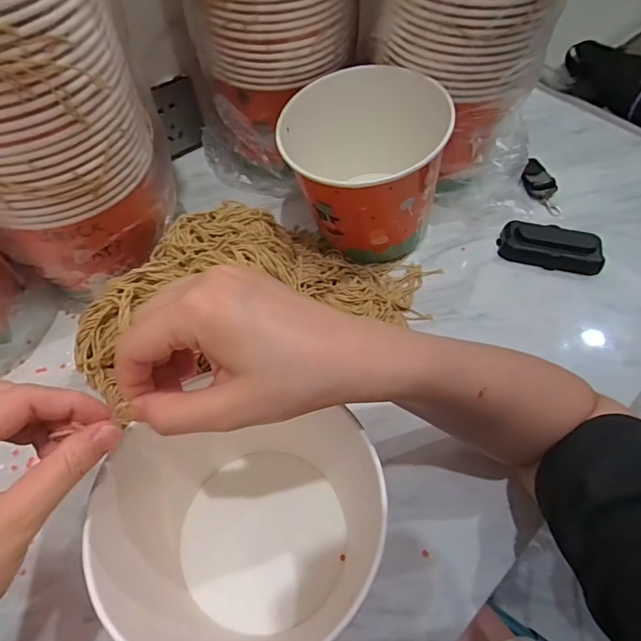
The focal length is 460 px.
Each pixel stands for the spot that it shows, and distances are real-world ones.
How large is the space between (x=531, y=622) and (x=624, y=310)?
2.204 feet

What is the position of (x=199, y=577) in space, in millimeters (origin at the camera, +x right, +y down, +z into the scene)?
(-92, 196, 353)

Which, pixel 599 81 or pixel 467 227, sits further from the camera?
pixel 599 81

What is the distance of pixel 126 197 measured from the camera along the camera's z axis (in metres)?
0.413

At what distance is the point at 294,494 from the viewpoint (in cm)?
38.3

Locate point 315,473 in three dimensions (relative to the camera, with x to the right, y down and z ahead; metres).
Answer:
(-0.004, 0.129, 0.391)

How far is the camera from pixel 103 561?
0.254 metres

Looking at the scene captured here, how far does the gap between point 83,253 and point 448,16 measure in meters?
0.387

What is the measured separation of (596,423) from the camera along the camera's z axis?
308mm

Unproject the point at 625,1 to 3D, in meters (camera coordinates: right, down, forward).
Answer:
(0.688, -0.719, 1.043)

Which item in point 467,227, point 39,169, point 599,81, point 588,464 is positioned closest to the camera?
point 588,464

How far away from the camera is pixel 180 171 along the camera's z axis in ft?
2.006

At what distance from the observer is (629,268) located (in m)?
0.499

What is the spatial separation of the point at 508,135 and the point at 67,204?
0.472m

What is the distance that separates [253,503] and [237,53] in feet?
1.387

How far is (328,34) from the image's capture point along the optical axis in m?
0.464

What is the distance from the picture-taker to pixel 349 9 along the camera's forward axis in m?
0.456

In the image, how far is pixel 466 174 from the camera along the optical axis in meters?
0.534

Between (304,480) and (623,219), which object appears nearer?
(304,480)

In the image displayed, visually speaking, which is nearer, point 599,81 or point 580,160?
point 580,160

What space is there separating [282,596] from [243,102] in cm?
48.9

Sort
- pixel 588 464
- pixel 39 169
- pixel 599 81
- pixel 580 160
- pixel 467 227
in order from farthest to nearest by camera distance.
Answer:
pixel 599 81 > pixel 580 160 > pixel 467 227 > pixel 39 169 > pixel 588 464

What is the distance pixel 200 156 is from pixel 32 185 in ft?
1.003
